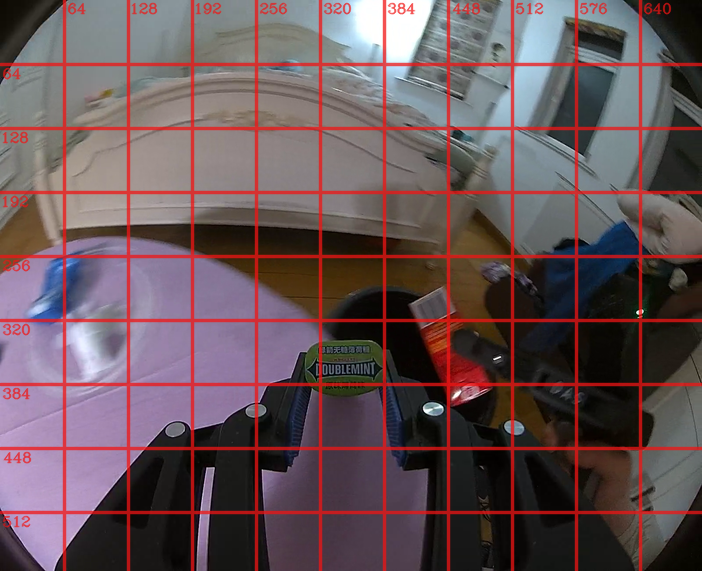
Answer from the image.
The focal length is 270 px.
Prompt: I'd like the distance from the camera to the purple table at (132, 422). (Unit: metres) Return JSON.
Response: {"answer_m": 0.11}

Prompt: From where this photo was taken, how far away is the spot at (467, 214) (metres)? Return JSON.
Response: {"answer_m": 1.15}

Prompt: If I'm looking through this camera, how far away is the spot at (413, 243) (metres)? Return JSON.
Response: {"answer_m": 1.50}

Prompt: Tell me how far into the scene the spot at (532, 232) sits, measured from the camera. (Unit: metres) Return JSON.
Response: {"answer_m": 1.63}

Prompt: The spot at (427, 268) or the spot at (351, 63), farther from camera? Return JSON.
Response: {"answer": "spot at (351, 63)"}

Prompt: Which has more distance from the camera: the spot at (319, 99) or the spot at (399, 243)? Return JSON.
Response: {"answer": "spot at (399, 243)"}

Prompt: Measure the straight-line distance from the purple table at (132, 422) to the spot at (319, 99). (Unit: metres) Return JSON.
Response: {"answer_m": 0.89}

